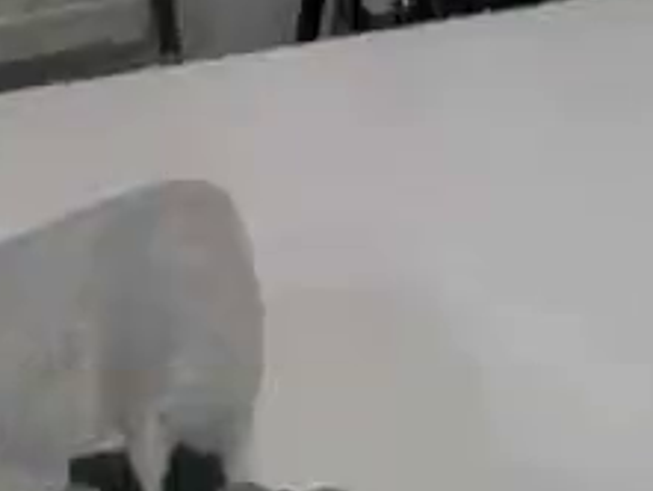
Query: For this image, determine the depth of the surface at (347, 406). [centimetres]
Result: 28.9
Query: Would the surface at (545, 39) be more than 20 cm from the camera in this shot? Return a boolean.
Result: True
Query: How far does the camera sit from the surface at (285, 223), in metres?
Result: 0.388
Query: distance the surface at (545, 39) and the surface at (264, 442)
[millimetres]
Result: 327
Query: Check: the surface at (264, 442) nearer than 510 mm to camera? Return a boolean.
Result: True
